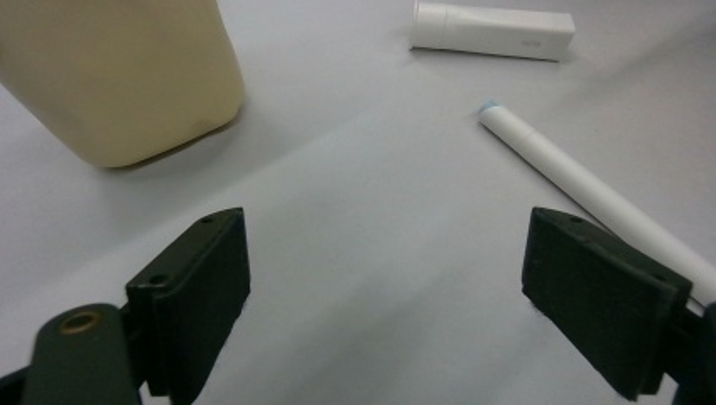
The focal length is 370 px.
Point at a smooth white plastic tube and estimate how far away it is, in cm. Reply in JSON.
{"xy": [595, 196], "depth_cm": 14.9}
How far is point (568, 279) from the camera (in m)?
0.08
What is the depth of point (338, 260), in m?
0.15
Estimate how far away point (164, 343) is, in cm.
6.3
